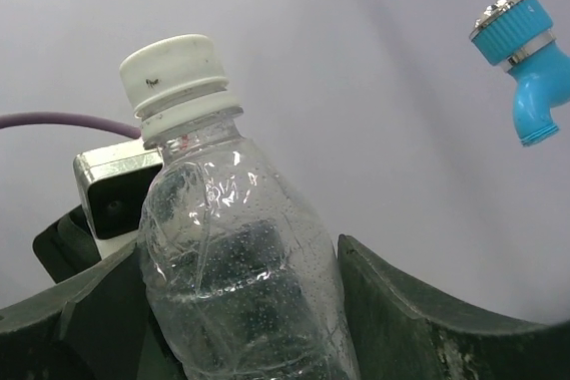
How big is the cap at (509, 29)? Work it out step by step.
Physical span ≈ 3.7 cm
Edges: (493, 4), (528, 56)
Span in pixels = sqrt((528 - 493)^2 + (56 - 4)^2) = 63 px
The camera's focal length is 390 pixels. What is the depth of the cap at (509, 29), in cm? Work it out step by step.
Distance from the camera = focal length * physical span / span in pixels = 390 * 3.7 / 63 = 22.9 cm
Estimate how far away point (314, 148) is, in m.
0.574
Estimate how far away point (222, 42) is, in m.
0.546
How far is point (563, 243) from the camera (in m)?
0.623
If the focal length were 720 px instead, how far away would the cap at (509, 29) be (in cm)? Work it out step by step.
Distance from the camera = focal length * physical span / span in pixels = 720 * 3.7 / 63 = 42.3 cm
